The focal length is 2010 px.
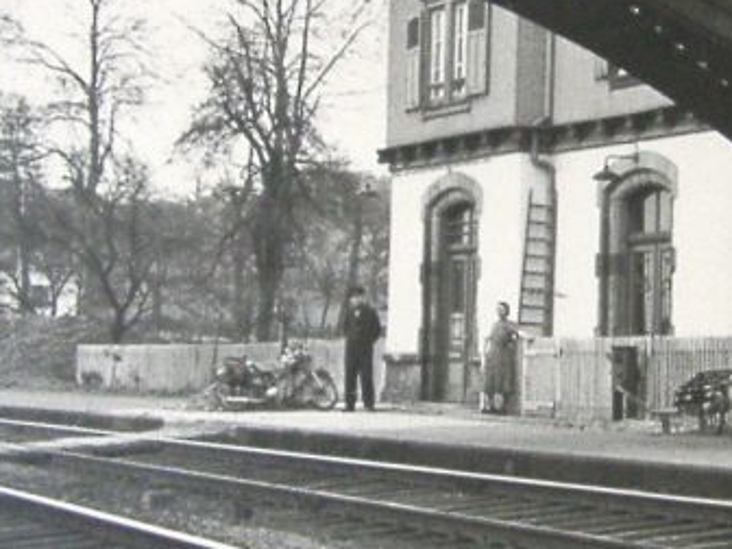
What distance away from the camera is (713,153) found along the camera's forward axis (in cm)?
2808

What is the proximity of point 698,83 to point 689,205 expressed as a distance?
6.78m

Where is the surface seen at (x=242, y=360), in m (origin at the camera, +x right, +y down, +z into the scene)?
(-2.00, 1.40, 33.28)

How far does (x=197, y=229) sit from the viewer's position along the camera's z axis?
6259 centimetres

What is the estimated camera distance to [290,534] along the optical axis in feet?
46.8

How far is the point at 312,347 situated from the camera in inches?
1709

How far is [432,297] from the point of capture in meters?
35.9

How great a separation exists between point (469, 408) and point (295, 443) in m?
8.15

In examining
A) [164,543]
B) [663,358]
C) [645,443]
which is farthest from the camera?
[663,358]

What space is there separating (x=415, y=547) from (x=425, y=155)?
2325 centimetres

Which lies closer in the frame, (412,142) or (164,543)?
(164,543)

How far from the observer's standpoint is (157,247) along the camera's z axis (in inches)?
2226

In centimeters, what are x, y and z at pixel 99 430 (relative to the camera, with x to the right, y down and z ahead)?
(-363, 211, 2801)

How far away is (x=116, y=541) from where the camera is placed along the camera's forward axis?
509 inches

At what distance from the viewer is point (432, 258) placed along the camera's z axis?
36.0 metres

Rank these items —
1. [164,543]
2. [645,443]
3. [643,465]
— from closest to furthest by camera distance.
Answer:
1. [164,543]
2. [643,465]
3. [645,443]

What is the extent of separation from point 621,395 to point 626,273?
13.6ft

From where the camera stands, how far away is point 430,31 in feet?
119

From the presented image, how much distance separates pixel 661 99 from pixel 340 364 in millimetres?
15214

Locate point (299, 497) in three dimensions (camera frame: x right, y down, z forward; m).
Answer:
(-0.51, 1.74, 16.01)

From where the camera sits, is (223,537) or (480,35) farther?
(480,35)

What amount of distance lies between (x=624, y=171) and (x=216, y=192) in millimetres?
21775

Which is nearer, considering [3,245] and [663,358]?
[663,358]
